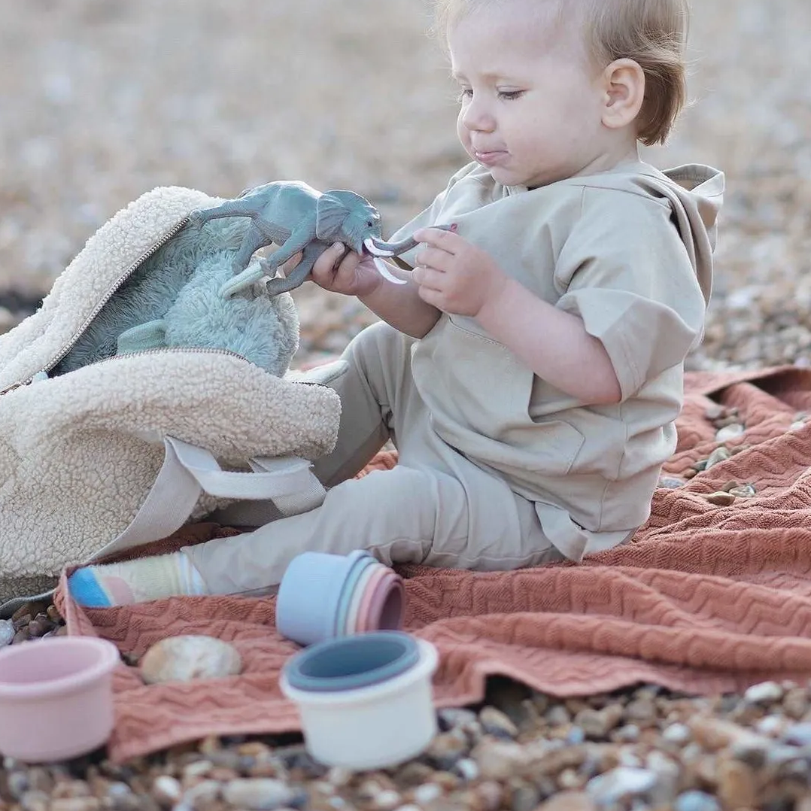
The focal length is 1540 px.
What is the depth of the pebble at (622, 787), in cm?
226.2
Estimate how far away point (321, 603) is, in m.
2.742
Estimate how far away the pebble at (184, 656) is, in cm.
268.9
